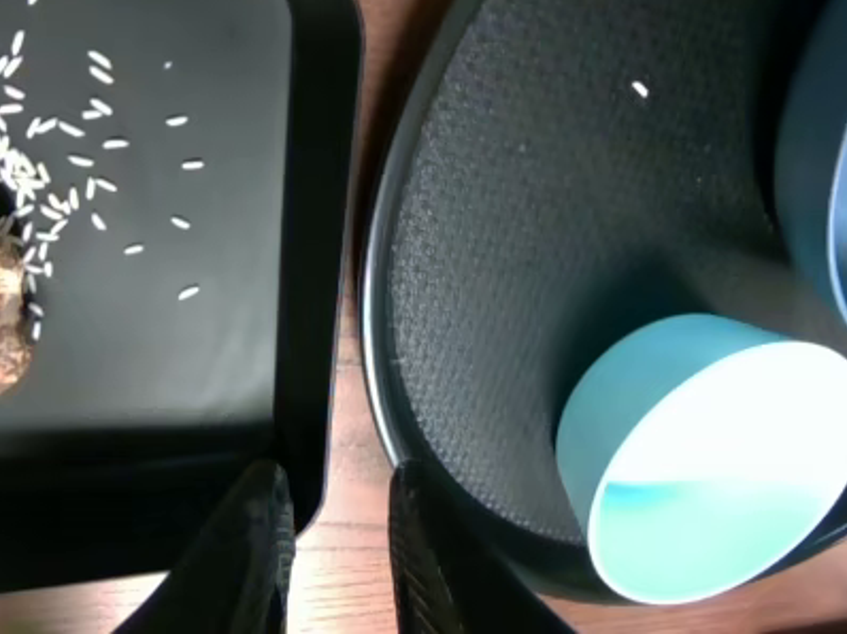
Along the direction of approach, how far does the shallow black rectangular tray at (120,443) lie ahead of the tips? Close to 4.5 in.
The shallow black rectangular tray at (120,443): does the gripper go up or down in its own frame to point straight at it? Move down.
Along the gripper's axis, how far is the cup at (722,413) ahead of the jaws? About 6.1 in, forward only.
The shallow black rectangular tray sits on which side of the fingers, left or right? Should be left.
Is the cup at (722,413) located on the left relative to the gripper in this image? no
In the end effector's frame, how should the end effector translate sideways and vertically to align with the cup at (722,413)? Move the gripper 6.2 in to the right and 4.5 in down.
